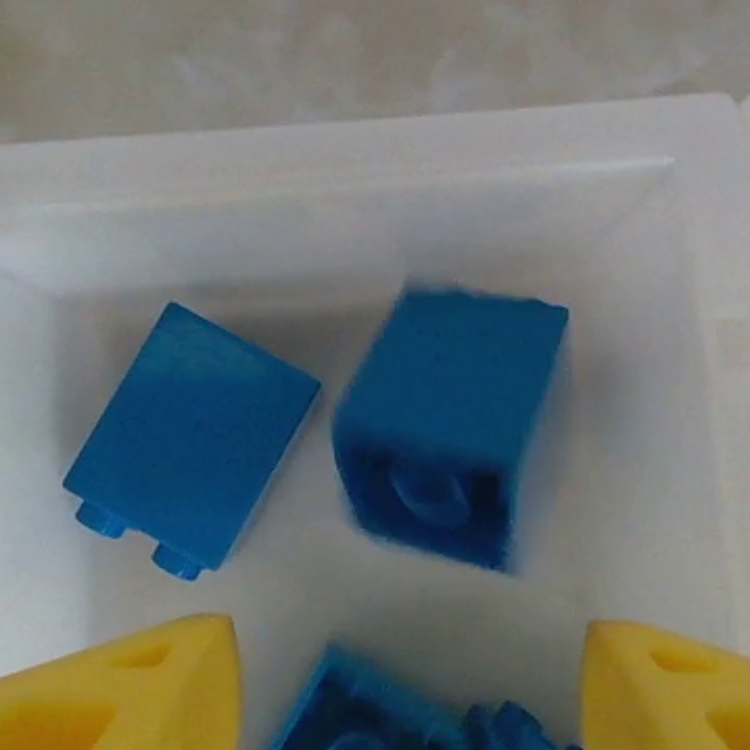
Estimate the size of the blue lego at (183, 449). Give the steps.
Physical size ≈ 3.8 cm
Edge pixels: (139, 529), (244, 341)
Size in the image = √((244 − 139)² + (529 − 341)²) = 215 px
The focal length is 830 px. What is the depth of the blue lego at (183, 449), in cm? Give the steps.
Distance from the camera = focal length × physical size ÷ size in the image = 830 × 3.8 ÷ 215 = 14.7 cm
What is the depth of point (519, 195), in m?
0.117
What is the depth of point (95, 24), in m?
0.190
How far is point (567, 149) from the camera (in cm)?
11.0
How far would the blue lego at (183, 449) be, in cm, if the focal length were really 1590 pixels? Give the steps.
Distance from the camera = focal length × physical size ÷ size in the image = 1590 × 3.8 ÷ 215 = 28.1 cm
